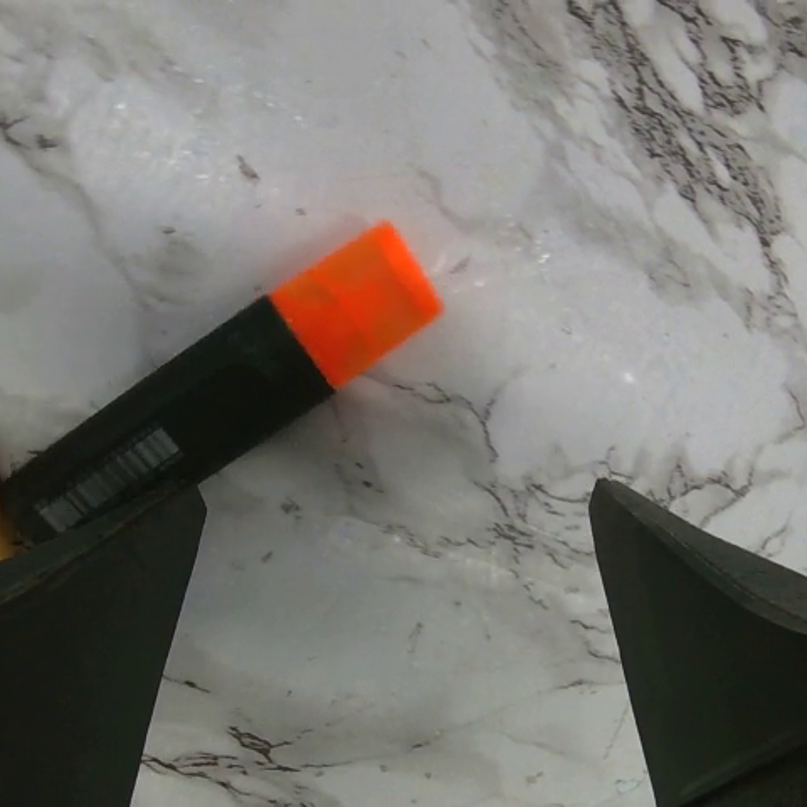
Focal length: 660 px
axial distance tip to the orange-capped marker near (279, 357) ... 1.9 cm.
gripper advance to level with the orange cap near (365, 298) ... 3.2 cm.
sideways move to the orange cap near (365, 298) ... Left: 0.7 cm.
the orange-capped marker near (279, 357) left-right relation to gripper ... Left.
